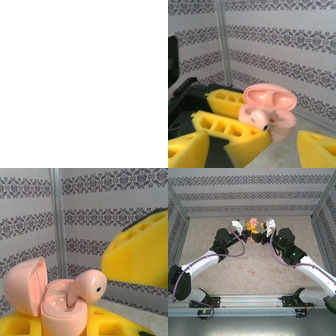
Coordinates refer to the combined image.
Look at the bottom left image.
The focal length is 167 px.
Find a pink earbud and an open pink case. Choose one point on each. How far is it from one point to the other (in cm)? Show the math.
Pink earbud: pixel (88, 287), depth: about 7.6 cm
Open pink case: pixel (62, 316), depth: about 6.3 cm
Difference in the image plane: about 1.5 cm
Depth difference = 7.6 - 6.3 = 1.3 cm
Straight-line distance = sqrt(difference in the image plane^2 + depth difference^2) = sqrt(1.5^2 + 1.3^2) = 2.0 cm
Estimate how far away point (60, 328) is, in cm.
6.3
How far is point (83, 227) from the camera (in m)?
0.74
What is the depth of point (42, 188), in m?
0.70
